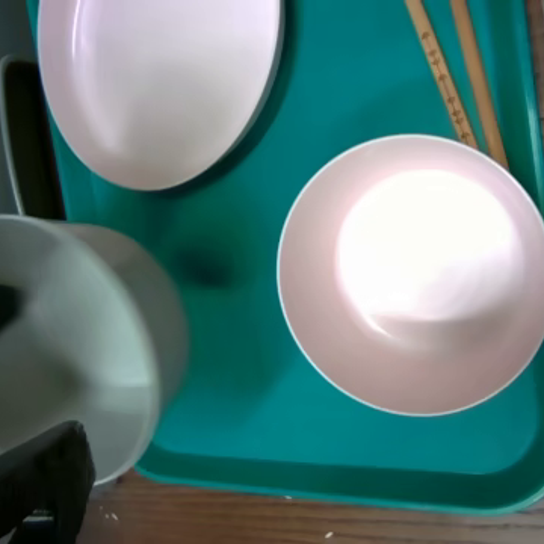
The gripper's remaining advance to be level with the teal tray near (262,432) is 164 millimetres.
Relative to my fingers, the teal tray is on my left.
